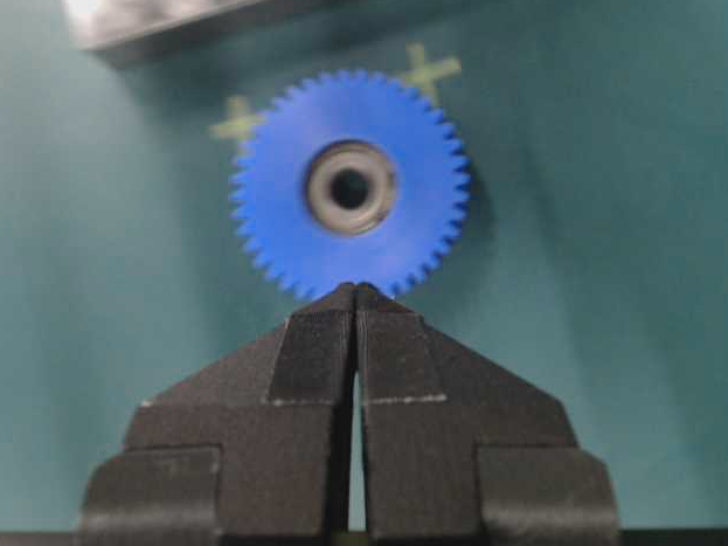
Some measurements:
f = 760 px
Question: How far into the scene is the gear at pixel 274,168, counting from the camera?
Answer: I'd say 26.9 cm.

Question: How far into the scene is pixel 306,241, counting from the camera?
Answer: I'd say 26.6 cm.

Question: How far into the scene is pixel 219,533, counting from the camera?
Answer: I'd say 7.8 cm.

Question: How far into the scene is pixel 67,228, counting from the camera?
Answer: I'd say 29.6 cm.

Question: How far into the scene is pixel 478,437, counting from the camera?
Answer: I'd say 8.1 cm.

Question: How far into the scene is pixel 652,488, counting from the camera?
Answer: I'd say 26.9 cm.

